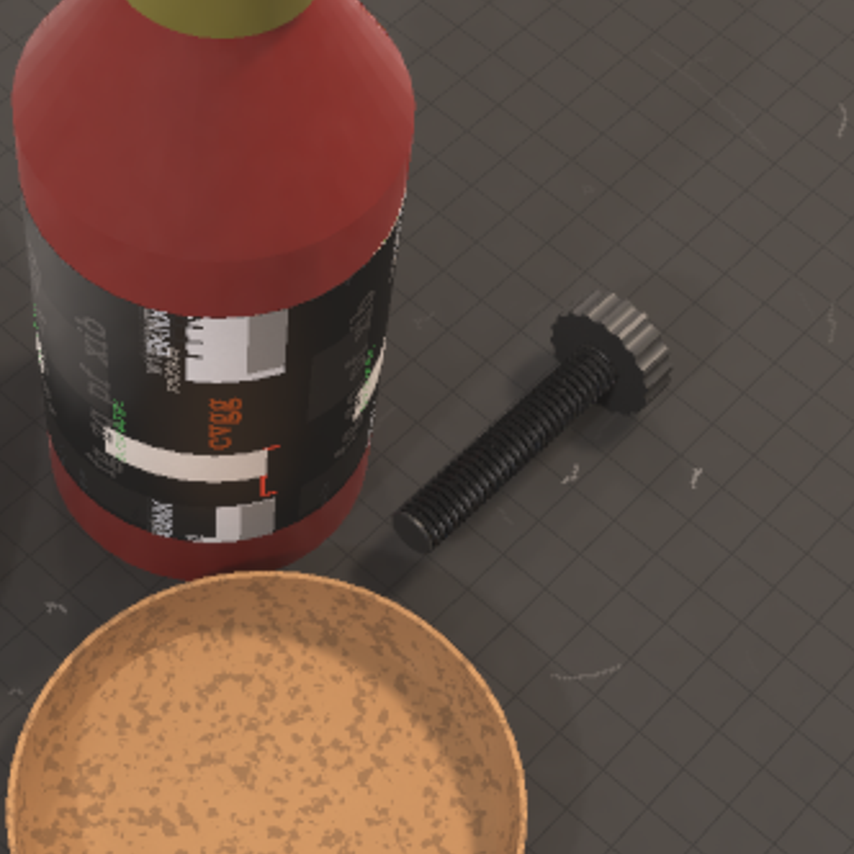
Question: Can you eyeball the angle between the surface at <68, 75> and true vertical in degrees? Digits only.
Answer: 31

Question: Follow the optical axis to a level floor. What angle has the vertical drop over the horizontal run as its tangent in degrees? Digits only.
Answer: 57

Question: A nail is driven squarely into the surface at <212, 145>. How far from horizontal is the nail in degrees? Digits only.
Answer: 31

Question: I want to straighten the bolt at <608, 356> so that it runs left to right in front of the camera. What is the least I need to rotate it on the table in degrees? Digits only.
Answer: 48

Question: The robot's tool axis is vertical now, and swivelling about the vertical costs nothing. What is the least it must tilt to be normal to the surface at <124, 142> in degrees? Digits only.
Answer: 59

